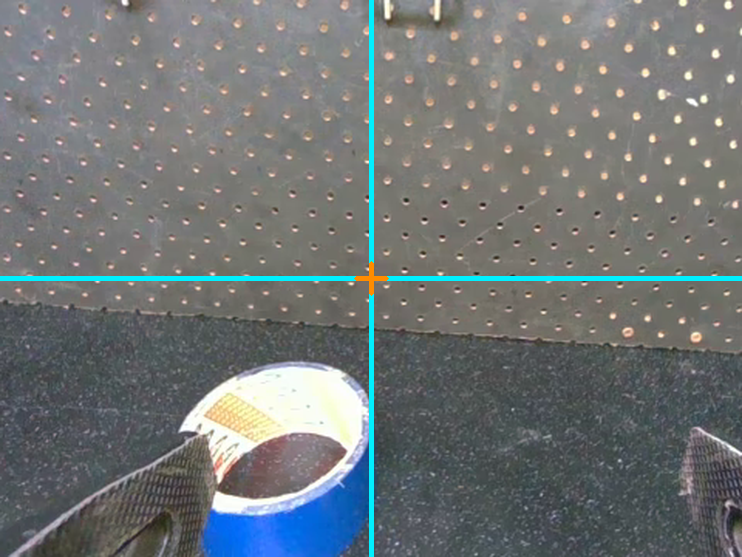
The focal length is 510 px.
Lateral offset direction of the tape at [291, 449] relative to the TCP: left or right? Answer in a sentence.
The tape at [291, 449] lies to the gripper's left.
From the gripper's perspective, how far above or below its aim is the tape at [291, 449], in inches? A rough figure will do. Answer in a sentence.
For the arm to point straight at the tape at [291, 449], its up/down shift in the gripper's own frame is 6 inches down.
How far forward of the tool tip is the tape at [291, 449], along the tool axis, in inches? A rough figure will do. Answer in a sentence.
Counting only the direction the gripper points, the tape at [291, 449] is ahead of the jaw tips by 5 inches.
